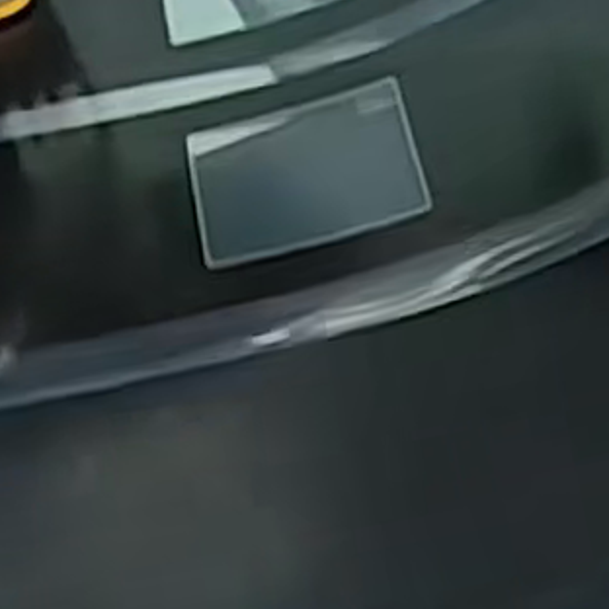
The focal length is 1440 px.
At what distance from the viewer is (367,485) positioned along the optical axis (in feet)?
1.271

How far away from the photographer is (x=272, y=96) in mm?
451

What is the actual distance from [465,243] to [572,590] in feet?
0.337

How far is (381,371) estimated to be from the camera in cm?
40.1

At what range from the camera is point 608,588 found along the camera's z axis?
35.6 centimetres

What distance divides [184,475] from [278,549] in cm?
3.4

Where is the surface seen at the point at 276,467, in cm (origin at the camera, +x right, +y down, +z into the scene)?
(-0.7, 4.4, 39.4)

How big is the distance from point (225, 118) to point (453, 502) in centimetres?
14.5

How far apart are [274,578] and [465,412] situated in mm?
67

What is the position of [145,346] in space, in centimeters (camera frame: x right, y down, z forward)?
(-4.5, 1.2, 41.5)

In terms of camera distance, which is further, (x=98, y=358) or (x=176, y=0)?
(x=176, y=0)

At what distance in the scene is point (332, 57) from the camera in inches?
17.82

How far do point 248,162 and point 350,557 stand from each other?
0.127 meters

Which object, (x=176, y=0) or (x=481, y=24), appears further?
(x=176, y=0)

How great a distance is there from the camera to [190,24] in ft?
1.559

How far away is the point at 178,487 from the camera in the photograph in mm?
394

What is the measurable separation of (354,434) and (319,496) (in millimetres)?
19

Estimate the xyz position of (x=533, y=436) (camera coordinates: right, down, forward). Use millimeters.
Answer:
(61, 35, 381)

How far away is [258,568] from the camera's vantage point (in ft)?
1.245

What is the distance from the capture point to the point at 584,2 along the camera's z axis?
1.373ft
